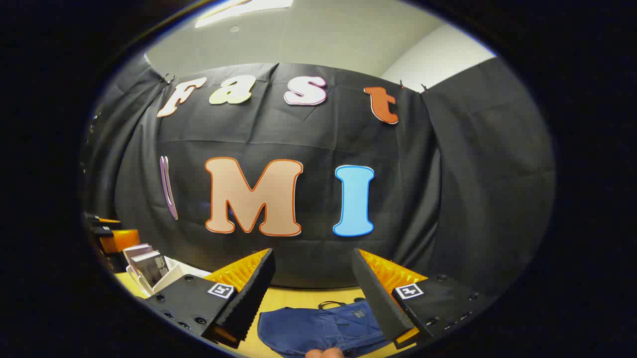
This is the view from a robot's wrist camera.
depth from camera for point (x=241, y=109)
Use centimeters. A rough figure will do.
Roughly 57 centimeters
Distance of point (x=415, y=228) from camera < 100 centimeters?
Yes
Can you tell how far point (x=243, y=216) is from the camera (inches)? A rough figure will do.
Roughly 20 inches
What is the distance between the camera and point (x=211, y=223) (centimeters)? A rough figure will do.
Roughly 49 centimeters
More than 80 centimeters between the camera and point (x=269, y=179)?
No
